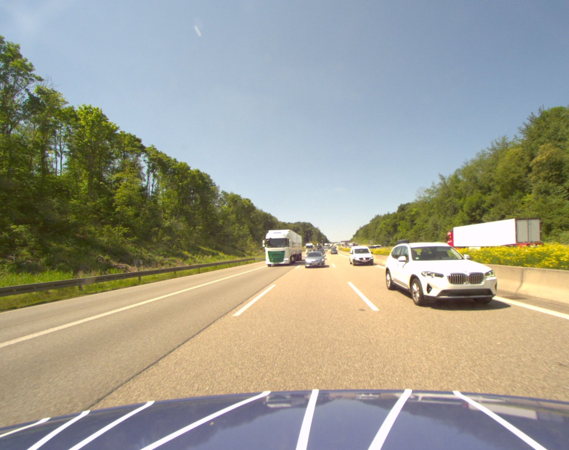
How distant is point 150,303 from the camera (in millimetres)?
10054

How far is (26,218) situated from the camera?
1336 inches

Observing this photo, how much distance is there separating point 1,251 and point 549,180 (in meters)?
71.7

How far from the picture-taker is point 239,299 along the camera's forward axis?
9.85 metres

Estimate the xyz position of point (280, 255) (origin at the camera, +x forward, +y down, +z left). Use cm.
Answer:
(2875, 332, 27)

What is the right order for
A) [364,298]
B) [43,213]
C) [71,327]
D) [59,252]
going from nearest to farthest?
1. [71,327]
2. [364,298]
3. [59,252]
4. [43,213]

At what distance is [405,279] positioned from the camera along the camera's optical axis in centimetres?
761

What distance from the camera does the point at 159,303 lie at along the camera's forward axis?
999cm

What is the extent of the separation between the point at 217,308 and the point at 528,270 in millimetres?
9496

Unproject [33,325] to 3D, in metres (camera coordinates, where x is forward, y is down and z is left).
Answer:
(7.75, 2.67, 6.45)

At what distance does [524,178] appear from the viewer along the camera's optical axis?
5386 centimetres

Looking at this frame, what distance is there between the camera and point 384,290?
9.93 m

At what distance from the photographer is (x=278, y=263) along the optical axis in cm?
2864

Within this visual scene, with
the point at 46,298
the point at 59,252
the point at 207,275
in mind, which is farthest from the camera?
the point at 59,252

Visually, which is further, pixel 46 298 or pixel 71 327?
pixel 46 298

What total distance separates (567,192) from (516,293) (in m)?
52.8

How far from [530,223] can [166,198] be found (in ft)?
255

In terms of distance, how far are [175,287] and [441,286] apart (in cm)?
1275

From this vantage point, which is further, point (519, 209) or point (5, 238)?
point (519, 209)

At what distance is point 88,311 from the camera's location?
9.38m

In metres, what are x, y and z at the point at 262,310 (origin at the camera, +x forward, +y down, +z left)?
(7.67, 2.44, 0.59)

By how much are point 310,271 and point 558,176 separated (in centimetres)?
5075

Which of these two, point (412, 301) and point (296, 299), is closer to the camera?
point (412, 301)
